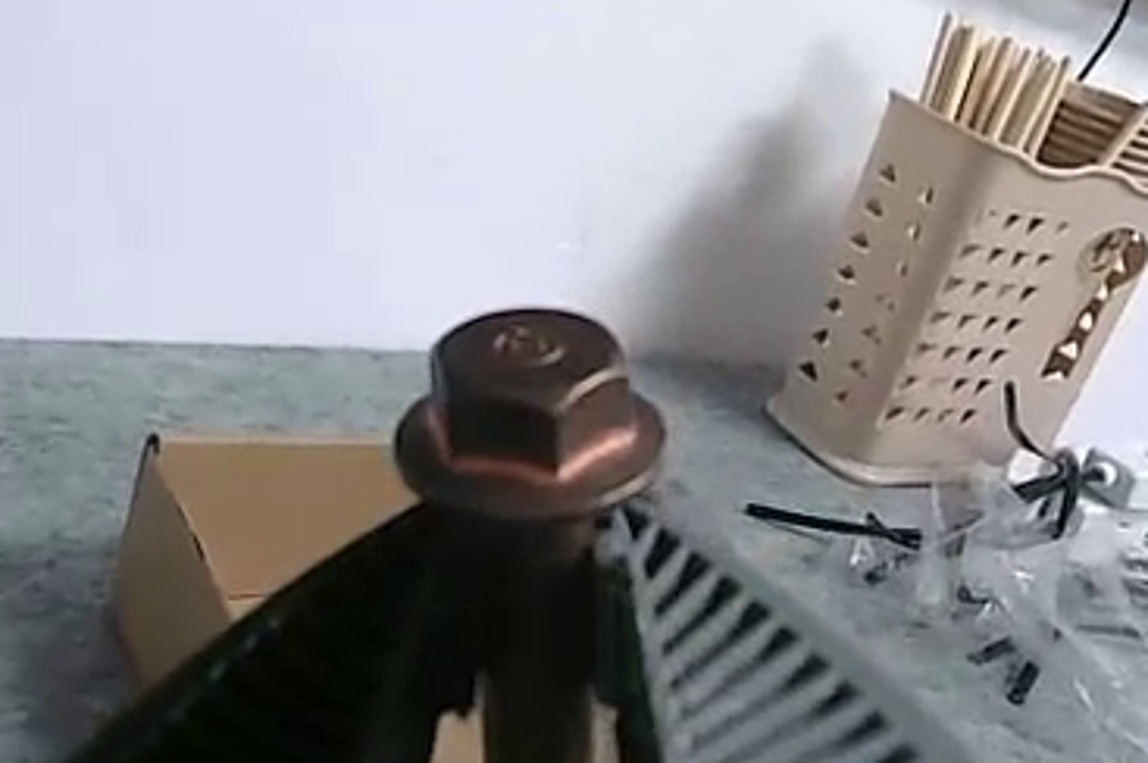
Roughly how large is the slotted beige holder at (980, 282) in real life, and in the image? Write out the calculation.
Actual size ≈ 15.4 cm
Edges: (901, 484), (1030, 162)
Size in pixels = √((1030 - 901)² + (484 - 162)²) = 347 px
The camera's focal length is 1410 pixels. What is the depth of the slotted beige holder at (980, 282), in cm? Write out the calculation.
Distance from the camera = focal length × actual size / size in pixels = 1410 × 15.4 / 347 = 62.6 cm
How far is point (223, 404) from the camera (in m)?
0.501
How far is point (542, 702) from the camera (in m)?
0.121
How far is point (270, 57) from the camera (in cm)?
50.8
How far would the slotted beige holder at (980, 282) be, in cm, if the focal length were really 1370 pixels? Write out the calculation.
Distance from the camera = focal length × actual size / size in pixels = 1370 × 15.4 / 347 = 60.8 cm
